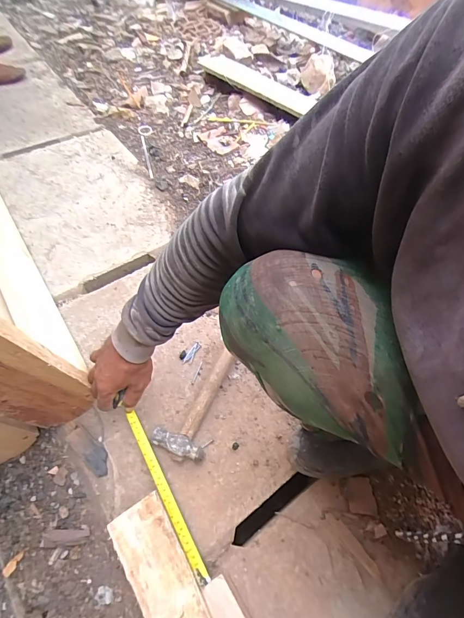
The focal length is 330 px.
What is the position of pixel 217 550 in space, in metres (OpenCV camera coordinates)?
(-0.023, 0.390, 0.538)

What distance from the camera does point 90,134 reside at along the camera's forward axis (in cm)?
109.3

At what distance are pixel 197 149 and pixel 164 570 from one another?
42.47 inches

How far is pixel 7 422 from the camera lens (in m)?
0.515

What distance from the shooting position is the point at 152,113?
1.189m

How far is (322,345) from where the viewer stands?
0.917 ft

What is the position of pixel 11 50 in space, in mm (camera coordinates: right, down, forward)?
(-899, -1057, 1360)

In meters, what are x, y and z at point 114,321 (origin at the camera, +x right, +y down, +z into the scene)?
(-0.261, 0.028, 0.740)

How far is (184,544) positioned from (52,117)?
1301mm

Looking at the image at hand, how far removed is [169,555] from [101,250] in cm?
66.8

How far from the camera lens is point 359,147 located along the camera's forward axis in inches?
9.22

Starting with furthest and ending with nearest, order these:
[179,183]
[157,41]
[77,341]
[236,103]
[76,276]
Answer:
[157,41], [236,103], [179,183], [76,276], [77,341]

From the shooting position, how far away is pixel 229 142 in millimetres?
1097

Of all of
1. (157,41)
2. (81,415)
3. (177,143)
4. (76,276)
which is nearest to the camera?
(81,415)

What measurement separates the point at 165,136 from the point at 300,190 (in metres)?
1.011

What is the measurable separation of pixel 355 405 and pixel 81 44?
1729 millimetres

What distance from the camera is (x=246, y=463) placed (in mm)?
604

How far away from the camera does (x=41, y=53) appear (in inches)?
52.63

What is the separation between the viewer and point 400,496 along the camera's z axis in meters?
0.586

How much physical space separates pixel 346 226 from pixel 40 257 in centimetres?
78.0

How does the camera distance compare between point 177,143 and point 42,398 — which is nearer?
point 42,398

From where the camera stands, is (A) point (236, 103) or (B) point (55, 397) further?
(A) point (236, 103)

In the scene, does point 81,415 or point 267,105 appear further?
point 267,105
